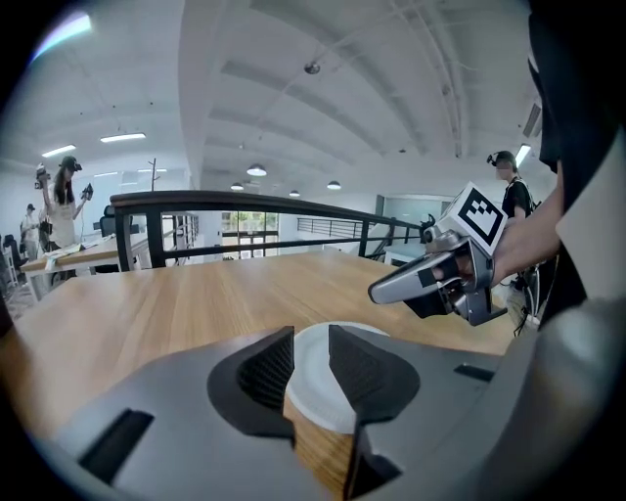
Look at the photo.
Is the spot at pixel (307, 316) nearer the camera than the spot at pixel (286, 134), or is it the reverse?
The spot at pixel (307, 316)
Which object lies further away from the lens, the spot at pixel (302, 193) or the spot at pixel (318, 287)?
The spot at pixel (302, 193)
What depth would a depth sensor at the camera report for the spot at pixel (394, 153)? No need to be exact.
About 4.6 meters
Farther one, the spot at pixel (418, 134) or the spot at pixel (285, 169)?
The spot at pixel (285, 169)
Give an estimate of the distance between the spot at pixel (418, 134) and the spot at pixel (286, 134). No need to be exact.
About 3.9 meters
